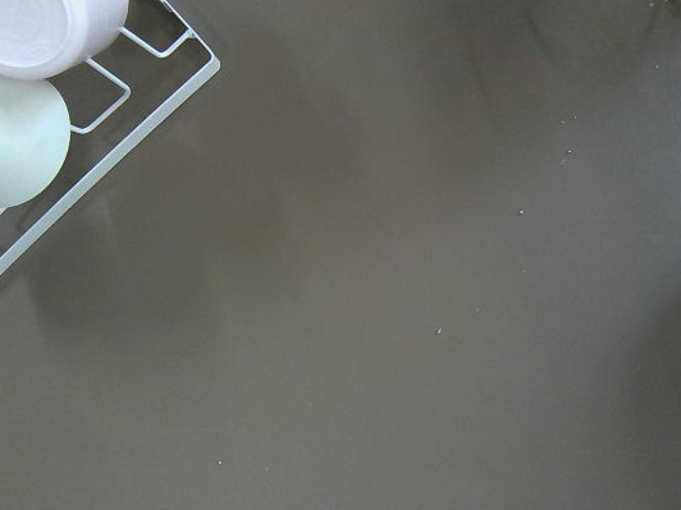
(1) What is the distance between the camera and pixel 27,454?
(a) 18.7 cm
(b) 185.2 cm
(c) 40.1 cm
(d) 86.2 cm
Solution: c
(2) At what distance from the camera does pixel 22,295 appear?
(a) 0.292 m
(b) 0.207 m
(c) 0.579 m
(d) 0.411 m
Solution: d
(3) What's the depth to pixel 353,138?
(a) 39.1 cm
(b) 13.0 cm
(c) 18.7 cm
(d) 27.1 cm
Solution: a
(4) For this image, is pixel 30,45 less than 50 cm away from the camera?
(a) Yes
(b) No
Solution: a
